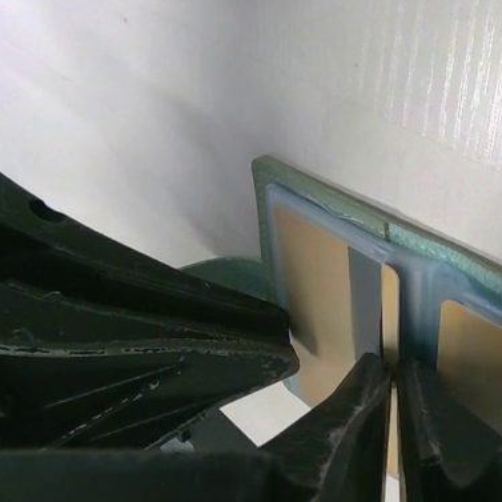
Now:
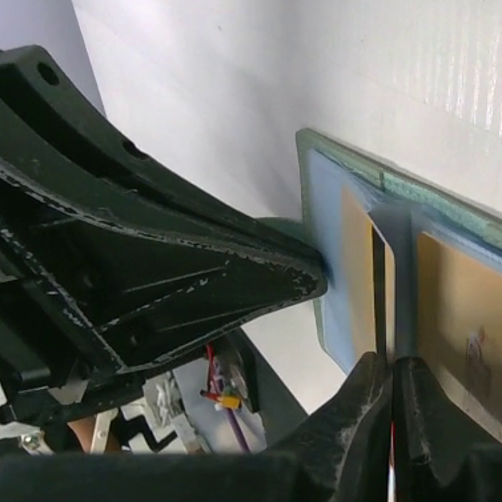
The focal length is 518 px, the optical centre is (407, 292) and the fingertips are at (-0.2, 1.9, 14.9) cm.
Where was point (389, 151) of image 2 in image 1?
[396, 197]
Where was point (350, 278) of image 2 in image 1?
[333, 333]
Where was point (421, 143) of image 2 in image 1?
[445, 194]
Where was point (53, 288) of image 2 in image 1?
out of view
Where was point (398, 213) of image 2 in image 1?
[410, 270]
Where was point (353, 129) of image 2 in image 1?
[340, 166]
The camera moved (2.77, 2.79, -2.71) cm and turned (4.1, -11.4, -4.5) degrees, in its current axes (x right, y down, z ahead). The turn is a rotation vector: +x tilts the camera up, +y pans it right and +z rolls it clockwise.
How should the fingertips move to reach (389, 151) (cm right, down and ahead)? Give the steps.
In image 1: (396, 197)
Lens distortion: small
With the camera's turn undone = (396, 197) rotated by (-4.1, 11.4, 4.5) degrees = (506, 237)
Shift in x = 506 − 389 = 117 px
Pixels from centre = 506 − 407 = 99 px
Depth = (focal length × move right − pixels from centre × move ahead) / shift = (518 × 2.77 − 99 × (-2.71)) / 117 = (1434.86 − (-268.29)) / 117 = 1703.15 / 117 = 14.6 cm
Right of the camera = (x − centre x) × depth / focal length = (389 − 407) × 14.6 / 518 = -0.5 cm
Down from the camera = (y − centre y) × depth / focal length = (151 − 292) × 14.6 / 518 = -4.0 cm
From the fingertips = (right, down, depth) − fingertips = (-0.5, -4.0, 14.6) − (-0.2, 1.9, 14.9) = (-0.3, -5.9, -0.3) cm
Between the fingers? no
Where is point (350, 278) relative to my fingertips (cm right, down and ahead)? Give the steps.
In image 1: (333, 333)
Lens distortion: small
With the camera's turn undone = (333, 333) rotated by (-4.1, 11.4, 4.5) degrees = (432, 368)
Shift in y = 368 − 278 = 90 px
Pixels from centre = 368 − 292 = 76 px
Depth = (focal length × move down − pixels from centre × move ahead) / shift = (518 × 2.79 − 76 × (-2.71)) / 90 = (1445.22 − (-205.96)) / 90 = 1651.18 / 90 = 18.3 cm
Right of the camera = (x − centre x) × depth / focal length = (350 − 407) × 18.3 / 518 = -2.0 cm
Down from the camera = (y − centre y) × depth / focal length = (278 − 292) × 18.3 / 518 = -0.5 cm
From the fingertips = (right, down, depth) − fingertips = (-2.0, -0.5, 18.3) − (-0.2, 1.9, 14.9) = (-1.8, -2.4, 3.4) cm
Between the fingers? no
